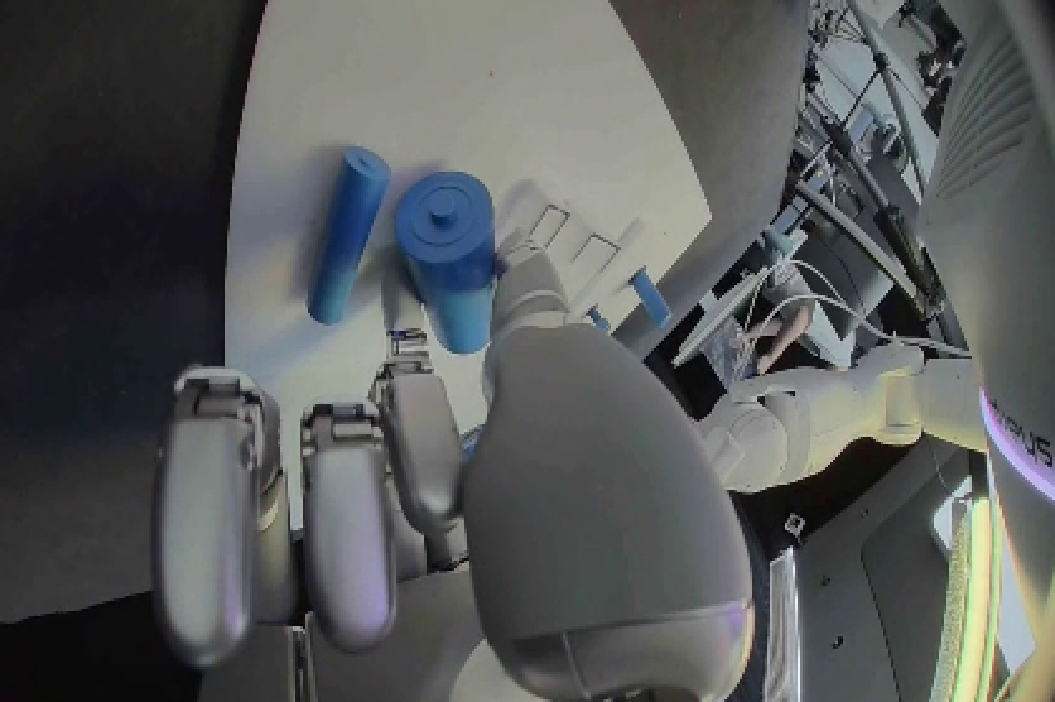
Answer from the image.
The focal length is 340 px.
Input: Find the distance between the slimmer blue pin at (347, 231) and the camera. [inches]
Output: 3.6
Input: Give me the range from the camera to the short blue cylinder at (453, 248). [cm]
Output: 10.4
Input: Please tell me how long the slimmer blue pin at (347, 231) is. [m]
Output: 0.049
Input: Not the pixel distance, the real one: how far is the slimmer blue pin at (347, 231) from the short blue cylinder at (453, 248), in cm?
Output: 3.3
